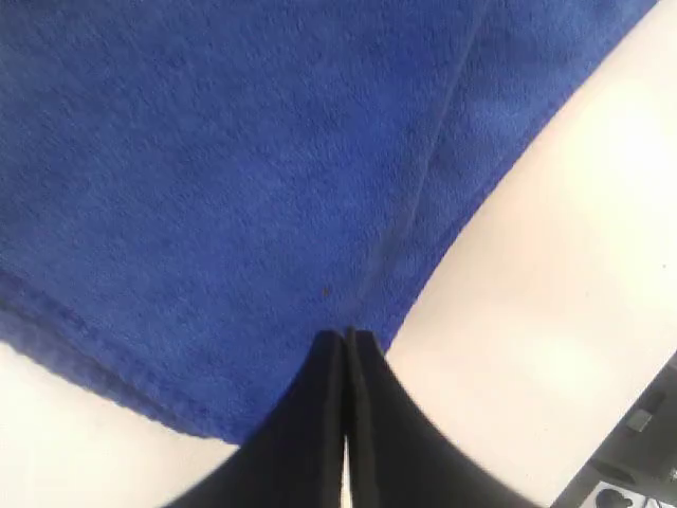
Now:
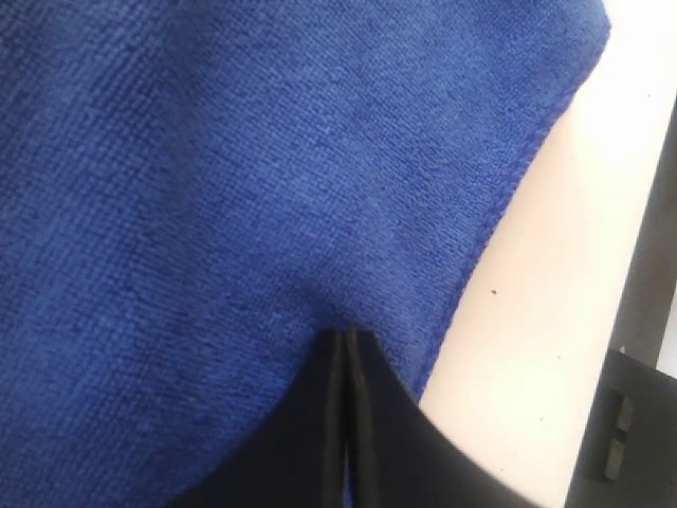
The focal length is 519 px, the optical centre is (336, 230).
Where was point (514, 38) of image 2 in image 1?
out of view
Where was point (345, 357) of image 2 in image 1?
on the gripper
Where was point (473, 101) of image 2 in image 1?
out of view
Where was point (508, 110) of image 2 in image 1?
out of view
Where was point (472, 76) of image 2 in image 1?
out of view
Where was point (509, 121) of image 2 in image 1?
out of view
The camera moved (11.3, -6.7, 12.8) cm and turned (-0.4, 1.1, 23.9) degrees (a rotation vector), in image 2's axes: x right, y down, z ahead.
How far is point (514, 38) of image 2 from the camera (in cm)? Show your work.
Same point in image 1: out of view, so can't triangulate
Depth ≈ 14.5 cm
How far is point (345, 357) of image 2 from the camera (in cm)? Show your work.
Same point in image 1: it moves with the camera, so can't triangulate
Depth ≈ 10.1 cm
